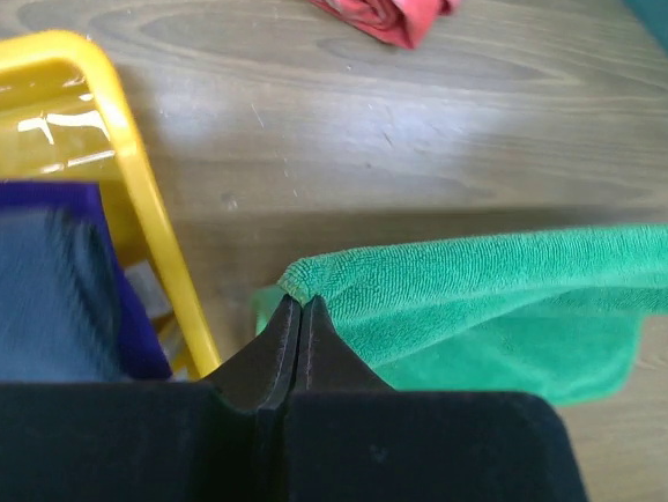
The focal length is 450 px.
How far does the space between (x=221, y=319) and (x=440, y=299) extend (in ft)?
0.51

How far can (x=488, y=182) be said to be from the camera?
306 millimetres

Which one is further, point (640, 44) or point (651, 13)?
point (640, 44)

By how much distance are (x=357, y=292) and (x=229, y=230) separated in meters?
0.13

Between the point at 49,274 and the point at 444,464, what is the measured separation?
0.14m

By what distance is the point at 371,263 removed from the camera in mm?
160

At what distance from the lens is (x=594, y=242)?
0.19 m

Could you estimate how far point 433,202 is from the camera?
0.981 feet

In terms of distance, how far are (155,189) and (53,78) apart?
0.221 feet

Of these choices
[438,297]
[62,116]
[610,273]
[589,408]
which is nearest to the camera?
[438,297]

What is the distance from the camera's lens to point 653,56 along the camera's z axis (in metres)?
0.32

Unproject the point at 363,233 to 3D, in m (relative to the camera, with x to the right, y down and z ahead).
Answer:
(0.019, -0.011, 0.291)

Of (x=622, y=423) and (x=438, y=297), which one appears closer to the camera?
(x=438, y=297)

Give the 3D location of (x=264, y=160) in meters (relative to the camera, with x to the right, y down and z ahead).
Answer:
(-0.041, -0.053, 0.264)

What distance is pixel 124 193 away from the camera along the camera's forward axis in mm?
241

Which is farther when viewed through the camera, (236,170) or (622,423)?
(622,423)

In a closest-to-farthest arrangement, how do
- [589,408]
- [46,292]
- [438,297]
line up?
[46,292] → [438,297] → [589,408]

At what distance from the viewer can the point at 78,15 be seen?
0.22 metres

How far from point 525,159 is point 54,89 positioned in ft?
0.93

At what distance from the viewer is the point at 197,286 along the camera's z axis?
0.887 ft

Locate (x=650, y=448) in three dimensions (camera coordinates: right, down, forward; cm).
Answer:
(28.3, 17.7, 40.8)

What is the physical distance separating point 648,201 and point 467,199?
156 millimetres

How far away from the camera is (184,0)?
0.23 meters
